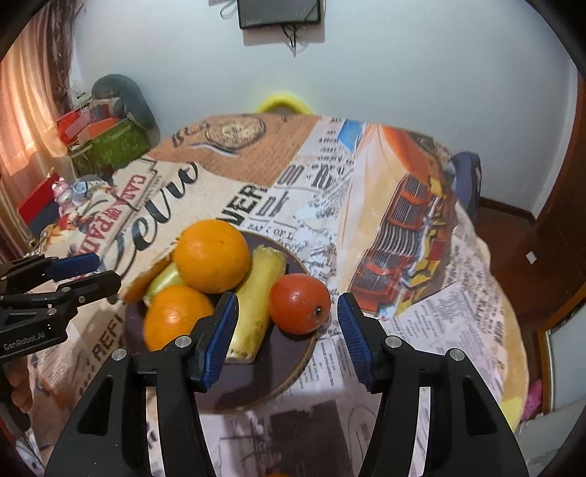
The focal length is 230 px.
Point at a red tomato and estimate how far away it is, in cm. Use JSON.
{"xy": [300, 302], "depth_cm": 15.7}
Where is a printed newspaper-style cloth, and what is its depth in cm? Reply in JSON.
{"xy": [359, 199], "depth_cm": 29.5}
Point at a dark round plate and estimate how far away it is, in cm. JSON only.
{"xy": [243, 386], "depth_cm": 15.2}
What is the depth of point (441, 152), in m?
0.438
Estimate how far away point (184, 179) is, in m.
0.346
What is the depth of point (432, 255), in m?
0.235
